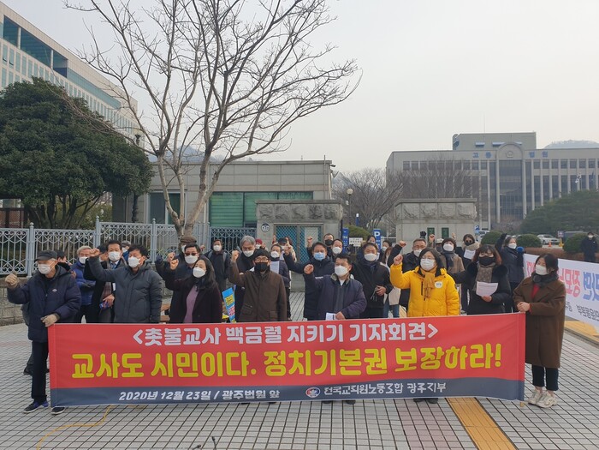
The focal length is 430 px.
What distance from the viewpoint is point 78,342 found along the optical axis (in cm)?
456

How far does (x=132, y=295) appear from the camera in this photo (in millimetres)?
4996

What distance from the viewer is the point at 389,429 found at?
4.15 meters

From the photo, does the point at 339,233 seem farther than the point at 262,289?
Yes

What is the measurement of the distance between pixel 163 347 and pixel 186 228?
608 cm

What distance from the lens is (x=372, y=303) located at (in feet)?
18.5

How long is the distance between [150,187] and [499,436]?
1824cm

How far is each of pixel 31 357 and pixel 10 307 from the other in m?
4.44

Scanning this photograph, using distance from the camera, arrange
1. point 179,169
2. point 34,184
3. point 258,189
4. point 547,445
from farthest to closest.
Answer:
1. point 258,189
2. point 34,184
3. point 179,169
4. point 547,445

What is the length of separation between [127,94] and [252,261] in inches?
234

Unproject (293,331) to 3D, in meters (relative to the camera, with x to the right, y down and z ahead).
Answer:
(-0.06, 1.12, 4.55)

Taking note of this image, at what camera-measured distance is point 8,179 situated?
13266mm

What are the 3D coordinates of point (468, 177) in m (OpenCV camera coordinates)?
(15.43, -4.38, 39.41)

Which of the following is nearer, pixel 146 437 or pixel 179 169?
pixel 146 437

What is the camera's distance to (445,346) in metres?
4.59

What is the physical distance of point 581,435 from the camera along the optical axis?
157 inches

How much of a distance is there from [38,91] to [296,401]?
1498 centimetres

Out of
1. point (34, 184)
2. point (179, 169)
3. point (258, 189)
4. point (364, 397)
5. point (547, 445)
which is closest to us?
point (547, 445)

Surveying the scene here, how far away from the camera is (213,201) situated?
2019 cm

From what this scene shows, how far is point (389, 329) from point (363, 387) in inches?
26.1

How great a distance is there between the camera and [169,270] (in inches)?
211

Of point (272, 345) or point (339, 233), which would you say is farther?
point (339, 233)

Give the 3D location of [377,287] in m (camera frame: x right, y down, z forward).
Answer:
(1.00, 0.80, 5.52)
